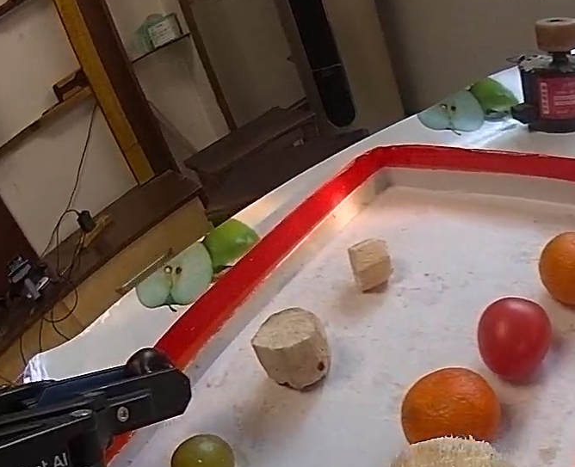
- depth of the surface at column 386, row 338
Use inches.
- ~9.7 inches
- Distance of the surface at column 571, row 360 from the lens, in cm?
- ~19.4 centimetres
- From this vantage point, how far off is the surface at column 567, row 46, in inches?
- ~13.6 inches
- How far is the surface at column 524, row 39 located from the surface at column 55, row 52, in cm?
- ~165.0 centimetres
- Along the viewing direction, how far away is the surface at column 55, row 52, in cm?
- ~180.6 centimetres
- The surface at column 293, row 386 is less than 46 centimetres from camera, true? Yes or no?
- yes
